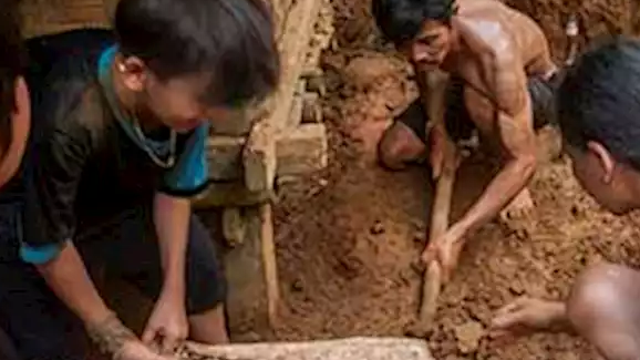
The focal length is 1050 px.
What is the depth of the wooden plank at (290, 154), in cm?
297.1
